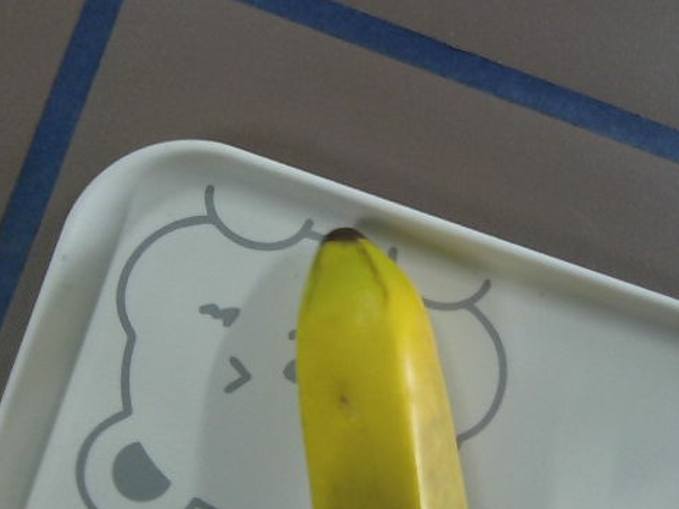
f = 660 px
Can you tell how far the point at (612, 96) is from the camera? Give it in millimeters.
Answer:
191 mm from the camera.
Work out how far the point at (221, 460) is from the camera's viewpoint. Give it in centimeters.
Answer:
It's about 18.8 cm away.
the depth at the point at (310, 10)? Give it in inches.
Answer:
7.4 in, roughly.
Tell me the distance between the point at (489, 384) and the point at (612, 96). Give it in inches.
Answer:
That's roughly 3.7 in.
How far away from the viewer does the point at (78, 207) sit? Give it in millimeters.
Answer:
It's about 175 mm away.
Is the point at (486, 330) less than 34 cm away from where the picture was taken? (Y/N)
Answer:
Y
